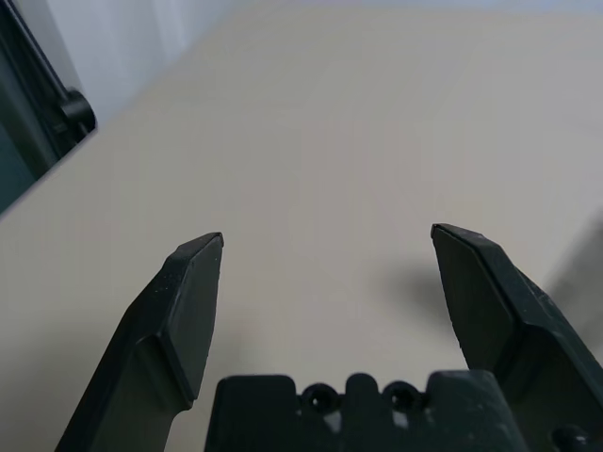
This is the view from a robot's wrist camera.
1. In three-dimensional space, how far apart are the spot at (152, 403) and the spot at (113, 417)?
15 millimetres
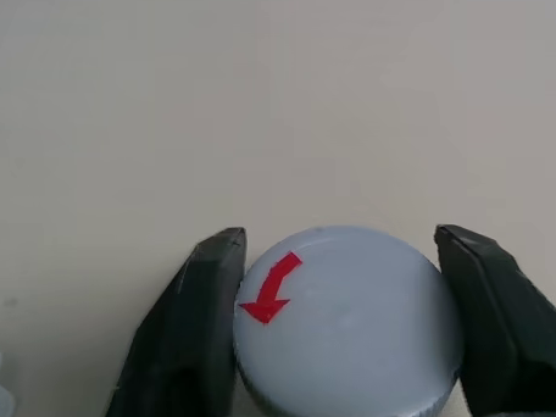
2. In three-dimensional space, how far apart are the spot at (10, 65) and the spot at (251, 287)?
194 millimetres
